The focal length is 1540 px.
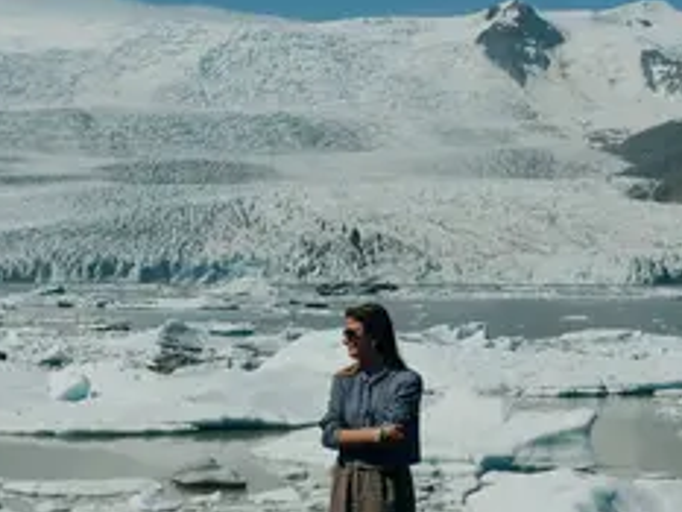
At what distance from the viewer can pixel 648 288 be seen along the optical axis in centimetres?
6059

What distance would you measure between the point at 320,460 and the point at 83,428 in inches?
188

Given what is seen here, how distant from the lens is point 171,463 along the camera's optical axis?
18.9m

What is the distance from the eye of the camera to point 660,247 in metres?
62.3

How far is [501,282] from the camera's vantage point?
6137 cm

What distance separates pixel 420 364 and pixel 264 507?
10439 millimetres

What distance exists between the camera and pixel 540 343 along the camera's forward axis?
35.3 metres

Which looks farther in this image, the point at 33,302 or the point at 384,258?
the point at 384,258

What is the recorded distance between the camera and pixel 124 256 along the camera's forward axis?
6071 cm

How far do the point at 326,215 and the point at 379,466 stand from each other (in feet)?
191

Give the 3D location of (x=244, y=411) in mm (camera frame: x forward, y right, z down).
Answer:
(22223, -1400, 2249)

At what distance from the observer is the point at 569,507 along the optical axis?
12.7 meters

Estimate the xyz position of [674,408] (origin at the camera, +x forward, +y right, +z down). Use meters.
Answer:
(25.08, 5.45, 2.49)

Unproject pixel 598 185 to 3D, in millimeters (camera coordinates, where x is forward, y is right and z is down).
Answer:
(76507, 12717, -3440)

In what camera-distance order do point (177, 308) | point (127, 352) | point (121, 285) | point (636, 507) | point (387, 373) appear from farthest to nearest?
point (121, 285) > point (177, 308) > point (127, 352) > point (636, 507) > point (387, 373)

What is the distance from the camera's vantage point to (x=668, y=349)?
109ft

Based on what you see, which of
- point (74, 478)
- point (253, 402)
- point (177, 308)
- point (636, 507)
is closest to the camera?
point (636, 507)

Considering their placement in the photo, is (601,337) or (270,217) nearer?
(601,337)

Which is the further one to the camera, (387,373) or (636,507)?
(636,507)

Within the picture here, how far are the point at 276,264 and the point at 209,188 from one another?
7671 mm

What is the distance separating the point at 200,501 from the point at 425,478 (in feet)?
9.34

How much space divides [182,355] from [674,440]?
1399 centimetres

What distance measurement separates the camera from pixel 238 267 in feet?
200
